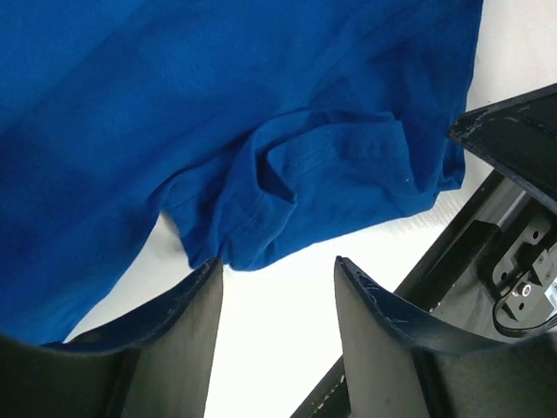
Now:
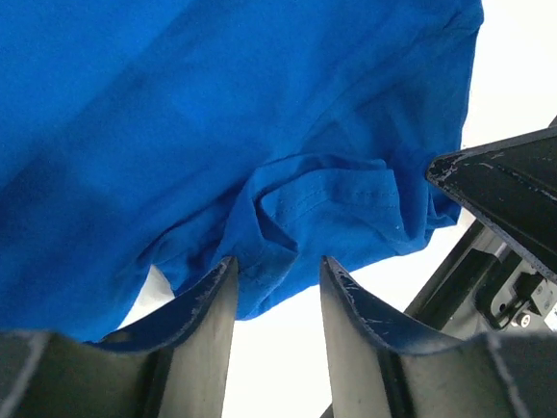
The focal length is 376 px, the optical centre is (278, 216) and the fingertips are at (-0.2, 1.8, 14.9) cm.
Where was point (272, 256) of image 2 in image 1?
[269, 207]
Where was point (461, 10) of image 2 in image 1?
out of view
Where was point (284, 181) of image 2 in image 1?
[292, 135]
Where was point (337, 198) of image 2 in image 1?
[345, 155]
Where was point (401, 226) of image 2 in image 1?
[411, 179]
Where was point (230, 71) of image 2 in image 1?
[239, 20]
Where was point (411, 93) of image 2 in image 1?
[419, 52]
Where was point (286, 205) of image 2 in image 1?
[293, 159]
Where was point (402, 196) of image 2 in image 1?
[412, 150]
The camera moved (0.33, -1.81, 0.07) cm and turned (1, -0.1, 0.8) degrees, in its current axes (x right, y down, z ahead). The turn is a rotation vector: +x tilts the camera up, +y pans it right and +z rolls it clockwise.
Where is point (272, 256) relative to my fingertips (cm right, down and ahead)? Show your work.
In image 1: (269, 207)
Lens distortion: small
Corrected for the turn = (269, 207) rotated by (-1, 0.1, -0.8) degrees = (270, 214)
Shift in y = 214 − 256 = -42 px
Pixels from centre = 214 − 216 = -2 px
Depth = (focal length × move down − pixels from centre × move ahead) ÷ shift = (376 × (-1.81) − (-2) × 0.07) ÷ (-42) = (-680.56 − (-0.14)) ÷ (-42) = -680.42 ÷ (-42) = 16.2 cm
Right of the camera = (x − centre x) × depth ÷ focal length = (272 − 278) × 16.2 ÷ 376 = -0.3 cm
Down from the camera = (y − centre y) × depth ÷ focal length = (256 − 216) × 16.2 ÷ 376 = 1.7 cm
Offset = (right, down, depth) − fingertips = (-0.3, 1.7, 16.2) − (-0.2, 1.8, 14.9) = (-0.1, -0.1, 1.3) cm
Between the fingers? maybe
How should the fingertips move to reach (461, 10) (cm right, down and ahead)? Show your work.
In image 1: out of view, so can't triangulate
Depth by eye ≈ 18.6 cm
Right of the camera ≈ 9.2 cm
Down from the camera ≈ -10.3 cm
Offset = (right, down, depth) − fingertips = (9.2, -10.3, 18.6) − (-0.2, 1.8, 14.9) = (9.4, -12.1, 3.7) cm
Between the fingers? no
